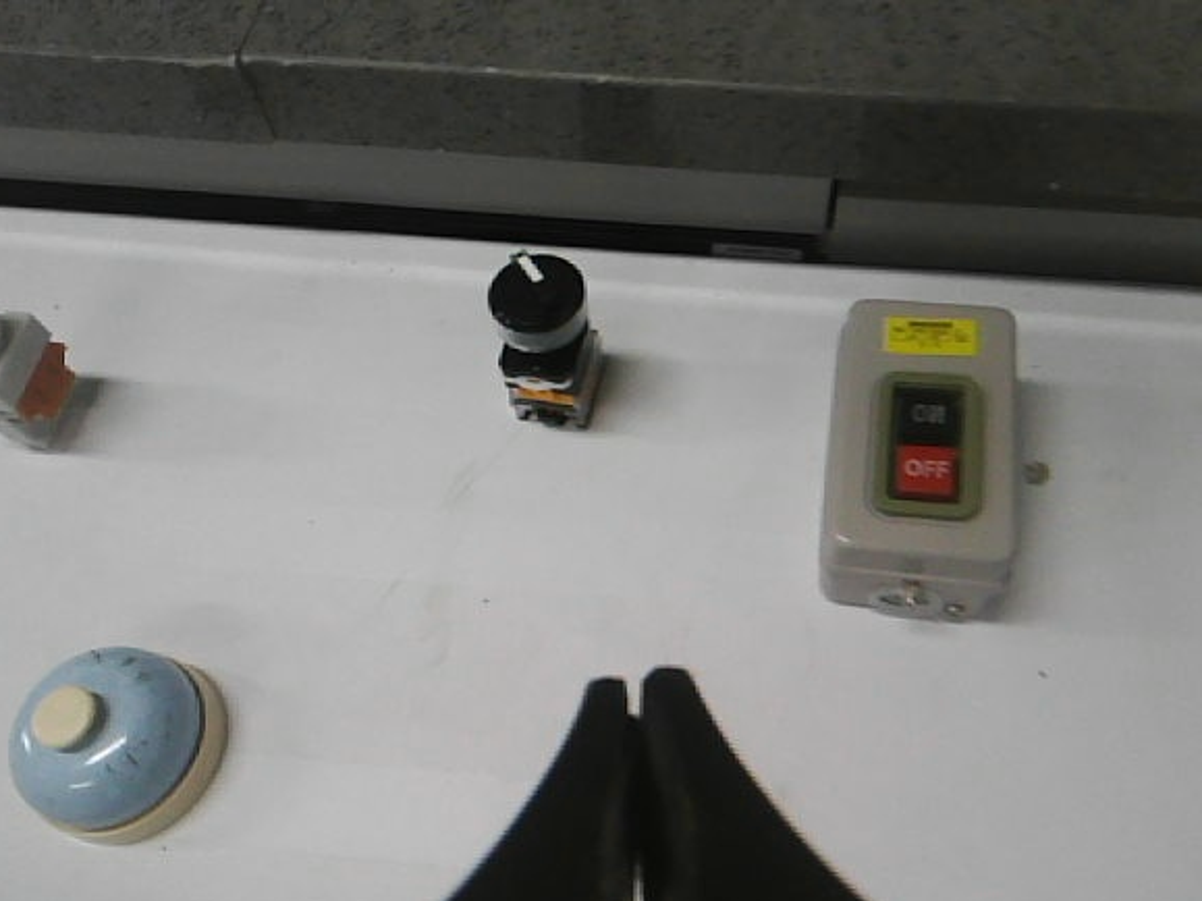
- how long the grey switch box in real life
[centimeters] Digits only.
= 10.7
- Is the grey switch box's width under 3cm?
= No
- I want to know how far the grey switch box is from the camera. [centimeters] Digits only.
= 31.5
